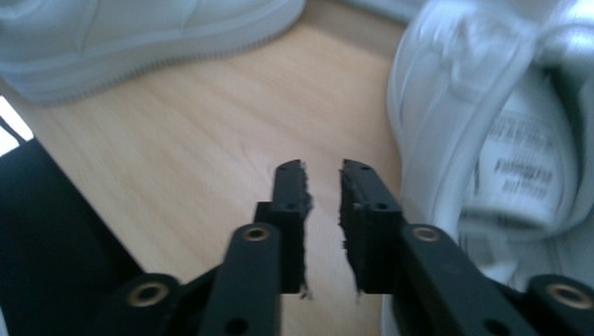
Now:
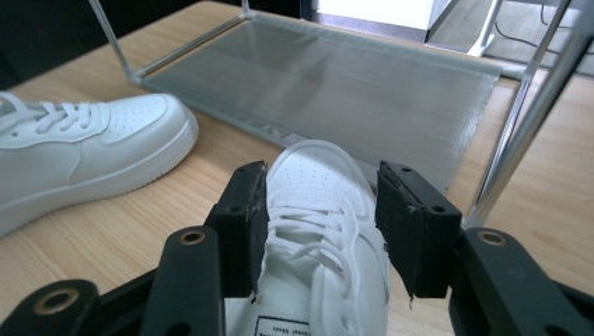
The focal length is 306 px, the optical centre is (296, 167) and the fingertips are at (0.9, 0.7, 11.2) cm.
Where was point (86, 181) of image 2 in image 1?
[200, 26]
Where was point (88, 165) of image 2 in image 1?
[206, 6]
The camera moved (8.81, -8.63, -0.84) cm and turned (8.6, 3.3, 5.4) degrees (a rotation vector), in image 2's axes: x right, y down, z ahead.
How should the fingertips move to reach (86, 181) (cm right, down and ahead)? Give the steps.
Match in image 1: (200, 26)
Lens distortion: small
Corrected for the turn = (200, 26) rotated by (-8.6, -3.3, -5.4) degrees = (176, 86)
Disparity in y = 86 − 181 = -95 px
Pixels from centre = 86 − 167 = -81 px
Depth = (focal length × move down − pixels from centre × move ahead) / disparity = (306 × (-8.63) − (-81) × (-0.84)) / (-95) = (-2640.78 − 68.04) / (-95) = -2708.82 / (-95) = 28.5 cm
Right of the camera ≈ -19.8 cm
Down from the camera ≈ 1.3 cm
From the fingertips = (right, down, depth) − fingertips = (-19.8, 1.3, 28.5) − (0.9, 0.7, 11.2) = (-20.7, 0.6, 17.3) cm
Would closing now pinch that exact spot? no
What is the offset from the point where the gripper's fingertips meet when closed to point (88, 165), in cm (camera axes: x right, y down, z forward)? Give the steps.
Match in image 1: (206, 6)
Lens distortion: small
Corrected for the turn = (206, 6) rotated by (-8.6, -3.3, -5.4) degrees = (181, 68)
Disparity in y = 68 − 165 = -97 px
Pixels from centre = 68 − 167 = -99 px
Depth = (focal length × move down − pixels from centre × move ahead) / disparity = (306 × (-8.63) − (-99) × (-0.84)) / (-97) = (-2640.78 − 83.16) / (-97) = -2723.94 / (-97) = 28.1 cm
Right of the camera ≈ -19.3 cm
Down from the camera ≈ -0.2 cm
From the fingertips = (right, down, depth) − fingertips = (-19.3, -0.2, 28.1) − (0.9, 0.7, 11.2) = (-20.2, -0.9, 16.9) cm
Would closing now pinch that exact spot? no
